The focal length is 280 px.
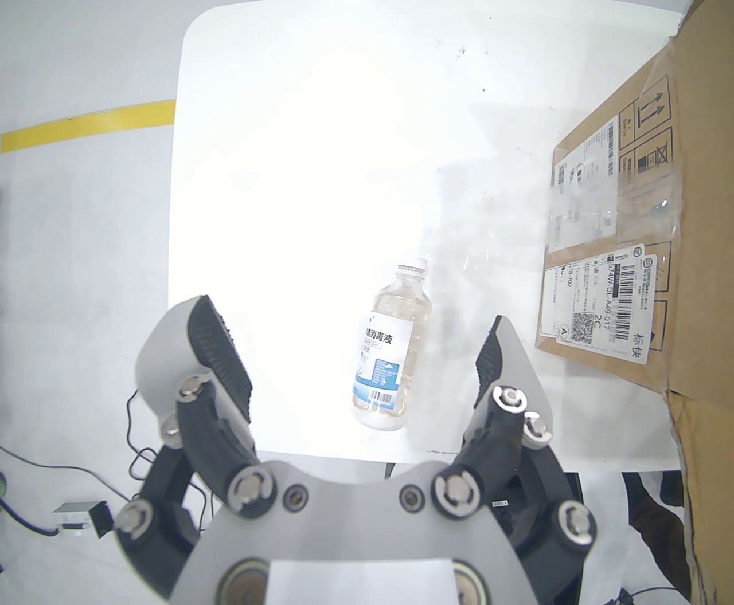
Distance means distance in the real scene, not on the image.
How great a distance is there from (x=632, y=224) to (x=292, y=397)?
14.71 inches

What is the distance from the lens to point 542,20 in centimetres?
30.4

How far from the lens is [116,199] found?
40.06 inches

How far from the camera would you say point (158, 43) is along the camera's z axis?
100.6 cm

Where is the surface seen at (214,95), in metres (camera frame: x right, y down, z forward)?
(-0.190, -0.282, 0.351)

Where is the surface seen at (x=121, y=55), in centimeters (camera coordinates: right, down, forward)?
(-98.4, -104.8, 102.0)

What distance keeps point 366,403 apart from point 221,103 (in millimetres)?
420

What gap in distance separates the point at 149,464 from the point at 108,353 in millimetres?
464

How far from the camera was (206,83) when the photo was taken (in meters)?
0.35

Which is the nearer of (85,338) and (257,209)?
(257,209)

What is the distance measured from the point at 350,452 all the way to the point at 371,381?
0.447 ft

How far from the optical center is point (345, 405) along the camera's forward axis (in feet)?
1.13

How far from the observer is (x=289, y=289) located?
348 mm

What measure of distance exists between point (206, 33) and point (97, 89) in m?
1.24

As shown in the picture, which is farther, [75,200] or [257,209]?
[75,200]

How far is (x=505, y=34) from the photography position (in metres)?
0.31

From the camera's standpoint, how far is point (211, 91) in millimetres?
351

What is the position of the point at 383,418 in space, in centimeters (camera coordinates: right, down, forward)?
(2.8, 11.3, 27.3)

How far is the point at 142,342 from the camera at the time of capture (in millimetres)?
1010

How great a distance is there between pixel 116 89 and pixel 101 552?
1942mm

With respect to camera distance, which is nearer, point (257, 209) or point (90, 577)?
point (257, 209)
